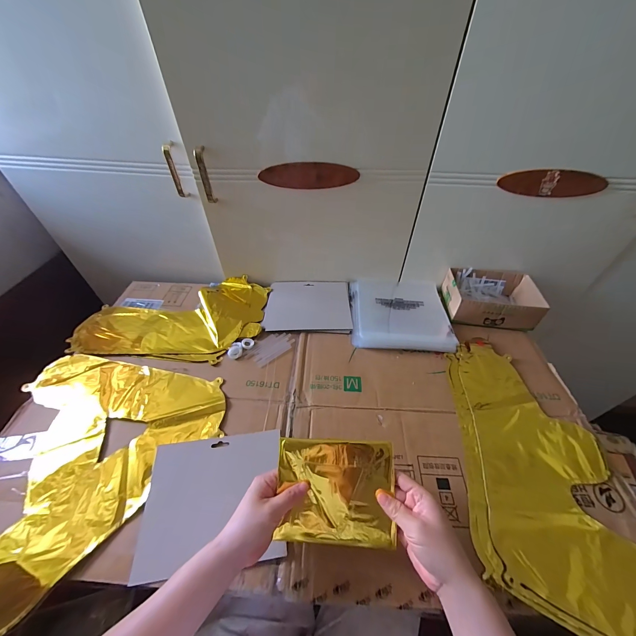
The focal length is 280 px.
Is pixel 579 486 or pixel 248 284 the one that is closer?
pixel 579 486

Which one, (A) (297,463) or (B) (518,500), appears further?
(B) (518,500)

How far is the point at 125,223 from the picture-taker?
1.014 meters

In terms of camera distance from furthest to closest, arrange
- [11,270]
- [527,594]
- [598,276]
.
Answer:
[11,270] > [598,276] > [527,594]

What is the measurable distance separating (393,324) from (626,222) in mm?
505

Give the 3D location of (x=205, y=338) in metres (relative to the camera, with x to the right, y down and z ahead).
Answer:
(-0.247, 0.044, 0.608)

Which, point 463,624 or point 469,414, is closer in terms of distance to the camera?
point 463,624

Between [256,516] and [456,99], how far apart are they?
2.727ft

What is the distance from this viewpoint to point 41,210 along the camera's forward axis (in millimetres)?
772

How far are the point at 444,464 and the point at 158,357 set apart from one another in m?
0.568

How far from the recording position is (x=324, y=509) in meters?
0.347

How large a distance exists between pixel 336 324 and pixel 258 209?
12.75 inches

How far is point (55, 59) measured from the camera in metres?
0.871

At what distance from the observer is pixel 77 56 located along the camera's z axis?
2.984 ft

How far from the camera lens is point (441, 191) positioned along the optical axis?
624 millimetres

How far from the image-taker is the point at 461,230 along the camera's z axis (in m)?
0.664

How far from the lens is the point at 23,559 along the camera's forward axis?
35.2cm

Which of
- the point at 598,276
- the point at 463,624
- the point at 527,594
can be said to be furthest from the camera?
the point at 598,276

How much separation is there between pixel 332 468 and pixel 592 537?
0.370 m

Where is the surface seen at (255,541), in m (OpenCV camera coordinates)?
(-0.070, 0.251, 0.312)

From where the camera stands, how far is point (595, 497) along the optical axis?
0.414m

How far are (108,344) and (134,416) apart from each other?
243 millimetres

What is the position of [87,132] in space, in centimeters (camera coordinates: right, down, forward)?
(-83.2, -66.9, 100.3)
